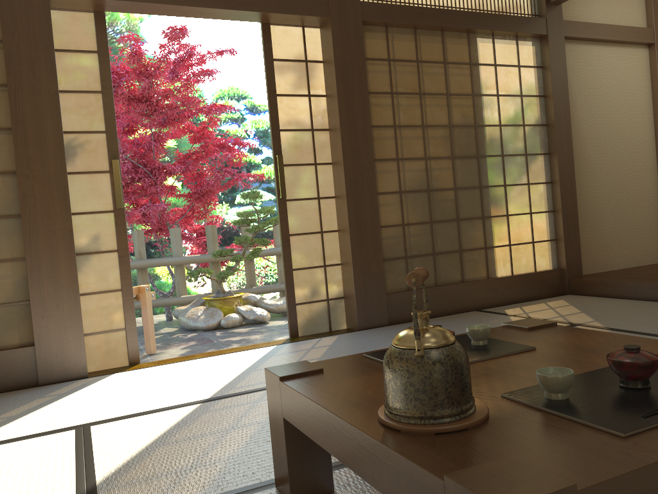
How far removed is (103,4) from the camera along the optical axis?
346cm

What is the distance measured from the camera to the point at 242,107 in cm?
1026

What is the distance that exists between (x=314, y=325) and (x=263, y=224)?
1.95 meters

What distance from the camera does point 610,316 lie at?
3.73 meters

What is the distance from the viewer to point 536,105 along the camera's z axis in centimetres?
491

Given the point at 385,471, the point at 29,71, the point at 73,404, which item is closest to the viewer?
the point at 385,471

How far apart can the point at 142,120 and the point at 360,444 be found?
6.36 m

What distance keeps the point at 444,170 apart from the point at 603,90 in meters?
1.93

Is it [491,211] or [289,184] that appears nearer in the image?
[289,184]

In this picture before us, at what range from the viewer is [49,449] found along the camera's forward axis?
2.15m

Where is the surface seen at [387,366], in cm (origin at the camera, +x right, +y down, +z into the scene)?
(11, 23, 111)

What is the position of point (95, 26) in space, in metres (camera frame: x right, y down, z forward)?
(-1.46, -1.38, 3.57)

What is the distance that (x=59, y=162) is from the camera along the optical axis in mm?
3295

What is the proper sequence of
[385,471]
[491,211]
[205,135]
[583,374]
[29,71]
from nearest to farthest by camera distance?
[385,471]
[583,374]
[29,71]
[491,211]
[205,135]

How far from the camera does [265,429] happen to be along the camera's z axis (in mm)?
2158

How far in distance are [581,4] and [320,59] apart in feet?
8.63

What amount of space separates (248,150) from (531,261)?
21.5 feet

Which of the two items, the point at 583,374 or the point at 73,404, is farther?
the point at 73,404

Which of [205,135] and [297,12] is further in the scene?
[205,135]

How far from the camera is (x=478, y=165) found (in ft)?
15.2

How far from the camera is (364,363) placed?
1.63m

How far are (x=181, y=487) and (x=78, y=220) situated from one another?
90.5 inches

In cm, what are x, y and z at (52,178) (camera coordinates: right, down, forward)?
(-159, -39, 328)
